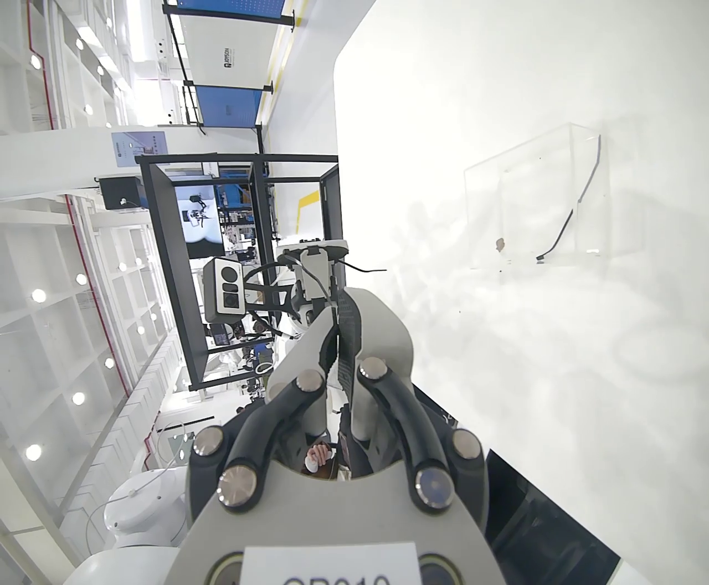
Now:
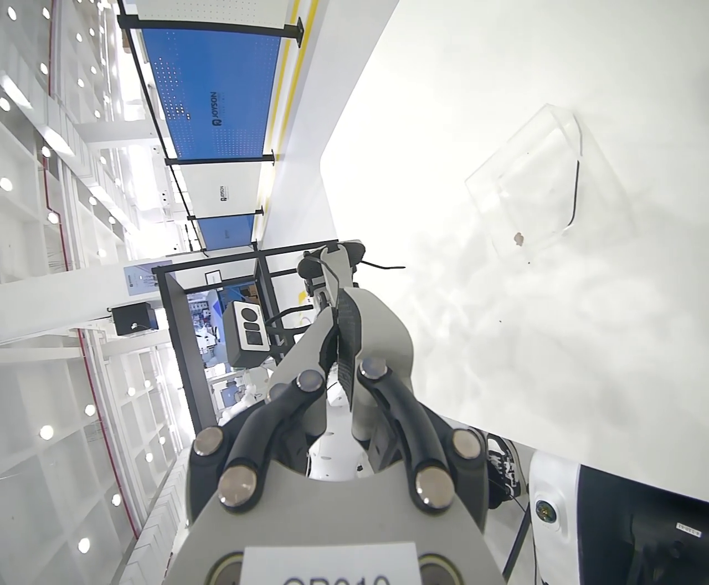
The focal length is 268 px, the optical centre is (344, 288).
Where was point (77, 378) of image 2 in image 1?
[67, 246]
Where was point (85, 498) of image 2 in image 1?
[79, 359]
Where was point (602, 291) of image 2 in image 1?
[551, 322]
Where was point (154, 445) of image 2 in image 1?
[145, 319]
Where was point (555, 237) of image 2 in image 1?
[531, 257]
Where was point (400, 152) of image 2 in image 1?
[415, 96]
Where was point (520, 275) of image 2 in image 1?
[489, 277]
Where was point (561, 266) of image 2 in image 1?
[526, 285]
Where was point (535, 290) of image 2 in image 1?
[496, 296]
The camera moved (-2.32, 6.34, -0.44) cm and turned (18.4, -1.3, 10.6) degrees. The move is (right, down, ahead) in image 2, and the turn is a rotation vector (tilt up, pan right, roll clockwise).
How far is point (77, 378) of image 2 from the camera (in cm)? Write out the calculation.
In image 1: (67, 246)
Lens distortion: too large to triangulate
Depth by eye ≈ 332.5 cm
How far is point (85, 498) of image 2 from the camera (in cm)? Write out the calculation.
In image 1: (79, 359)
Lens distortion: too large to triangulate
Depth by eye ≈ 282.2 cm
